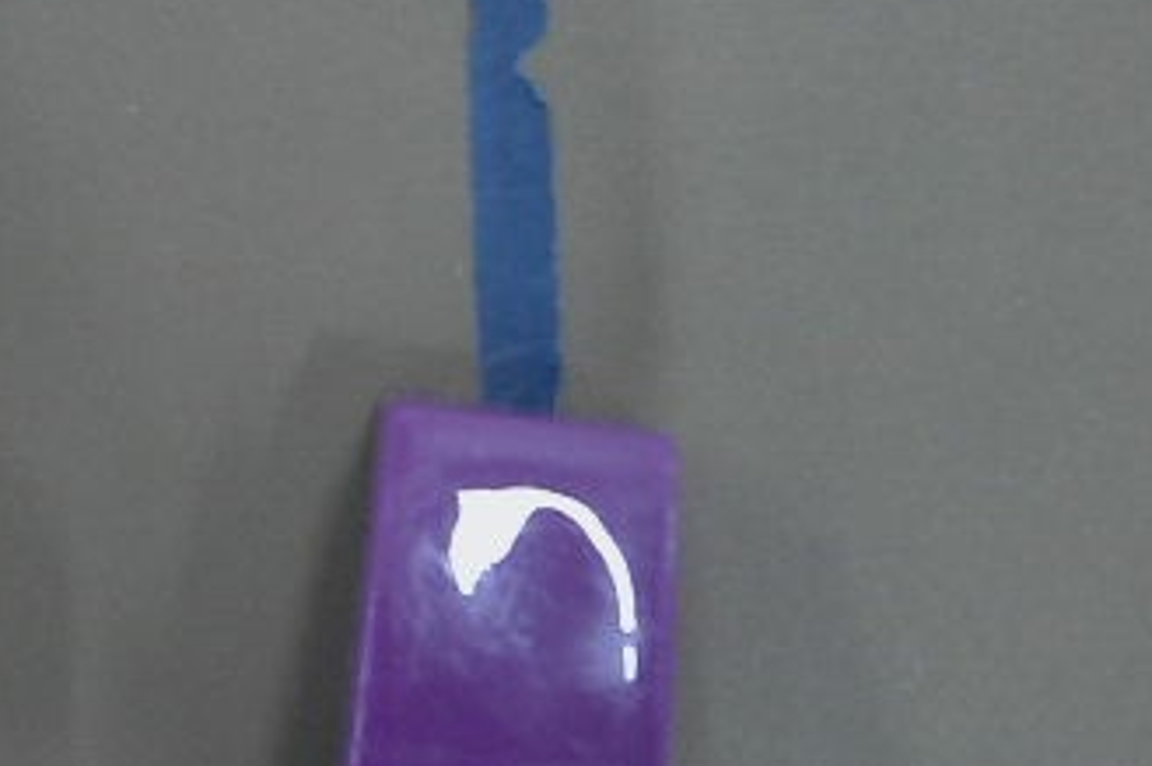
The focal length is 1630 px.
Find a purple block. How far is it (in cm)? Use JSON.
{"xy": [512, 701], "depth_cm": 15.7}
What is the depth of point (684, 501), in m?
0.189
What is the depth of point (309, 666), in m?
0.186
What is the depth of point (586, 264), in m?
0.192
